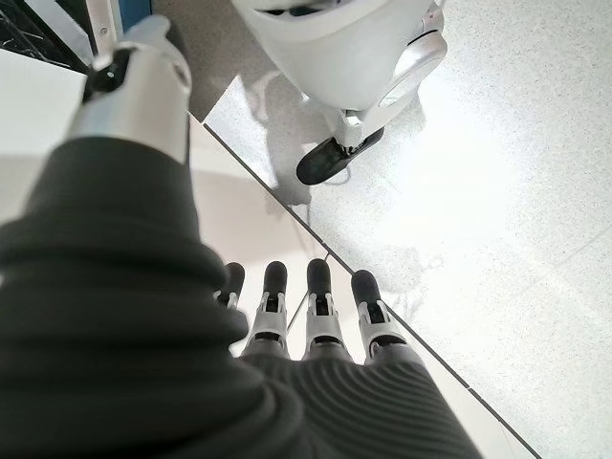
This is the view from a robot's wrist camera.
Determine whether the spot at (302,124) is located at a distance greater than 300mm from the camera. (yes/no)
Answer:
Yes.
the depth at the spot at (489,94)? A rough figure will do.
Answer:
530mm.
How far is the spot at (490,284) from where the picture was taken? A rough figure will do.
Answer:
575mm.
The spot at (490,284) to the spot at (386,158), how far? A rough figure will do.
Answer:
305mm.
Tell me the distance from the viewpoint to the spot at (386,158). A rough figure will do.
Answer:
588mm.
how far away is the spot at (57,123) from the camera in this shot
A rough figure will do.
Answer:
283mm.
Can you tell how far the spot at (592,69) is from the camera? A rough figure will do.
Answer:
491mm.
